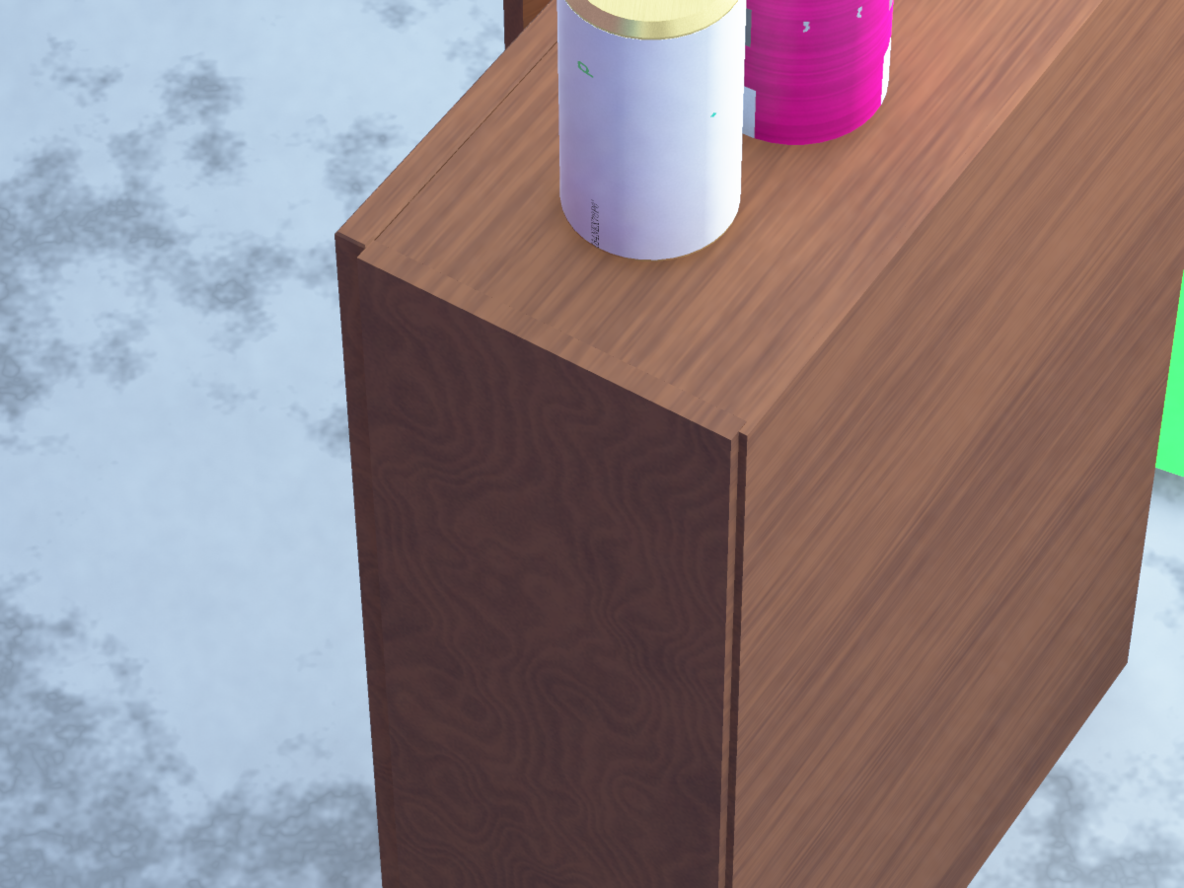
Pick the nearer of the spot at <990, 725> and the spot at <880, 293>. spot at <880, 293>
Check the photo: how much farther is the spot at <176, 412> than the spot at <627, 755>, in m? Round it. 0.6
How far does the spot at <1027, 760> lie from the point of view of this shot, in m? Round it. 2.1
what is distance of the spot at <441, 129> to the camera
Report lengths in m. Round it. 1.7
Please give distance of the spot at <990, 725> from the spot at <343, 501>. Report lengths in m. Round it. 0.4
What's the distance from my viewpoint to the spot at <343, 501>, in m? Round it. 2.3
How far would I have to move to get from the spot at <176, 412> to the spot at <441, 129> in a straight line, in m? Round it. 0.7
